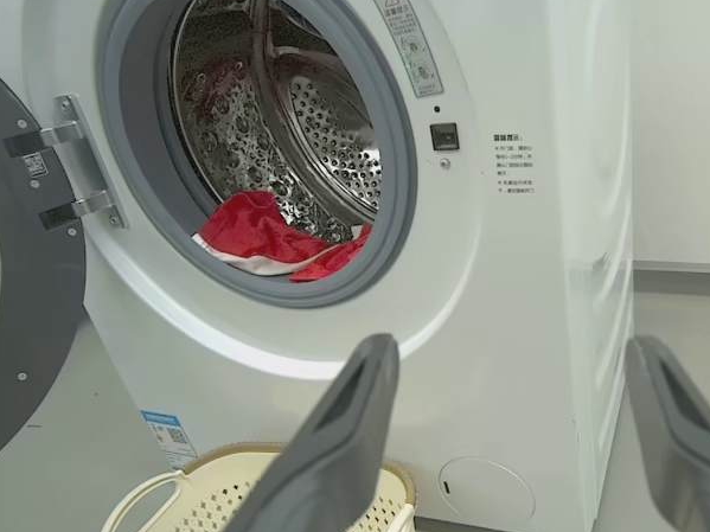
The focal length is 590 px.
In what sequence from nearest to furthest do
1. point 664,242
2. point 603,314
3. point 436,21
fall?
point 436,21 < point 603,314 < point 664,242

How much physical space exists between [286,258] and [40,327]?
22.0 cm

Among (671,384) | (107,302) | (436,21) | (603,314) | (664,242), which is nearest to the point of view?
(671,384)

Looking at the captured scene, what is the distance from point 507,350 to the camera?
0.47 meters

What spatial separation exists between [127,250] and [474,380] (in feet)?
1.26

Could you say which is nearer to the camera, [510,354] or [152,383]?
[510,354]

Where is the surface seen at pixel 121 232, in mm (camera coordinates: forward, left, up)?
(650, 227, 32)

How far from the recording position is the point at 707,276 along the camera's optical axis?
0.99 metres

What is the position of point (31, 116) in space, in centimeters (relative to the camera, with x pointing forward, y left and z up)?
(58.2, 27.5, 12.9)

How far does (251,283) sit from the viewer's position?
1.993 ft

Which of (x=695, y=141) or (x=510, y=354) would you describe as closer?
(x=510, y=354)

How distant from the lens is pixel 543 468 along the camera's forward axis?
513mm

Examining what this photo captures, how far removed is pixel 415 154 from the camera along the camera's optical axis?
45.1 cm

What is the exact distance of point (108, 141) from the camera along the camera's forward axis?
23.70 inches

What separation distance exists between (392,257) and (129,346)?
14.15 inches

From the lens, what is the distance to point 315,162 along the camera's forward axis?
79.9 cm

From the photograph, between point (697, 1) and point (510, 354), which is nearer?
point (510, 354)

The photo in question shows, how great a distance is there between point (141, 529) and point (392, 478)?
237 millimetres

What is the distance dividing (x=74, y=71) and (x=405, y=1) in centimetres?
33.6

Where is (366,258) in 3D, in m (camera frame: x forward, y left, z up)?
(0.514, -0.011, 0.006)

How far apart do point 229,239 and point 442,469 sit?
0.32 m

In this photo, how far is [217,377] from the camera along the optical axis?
2.190 feet

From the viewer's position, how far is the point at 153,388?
28.79 inches
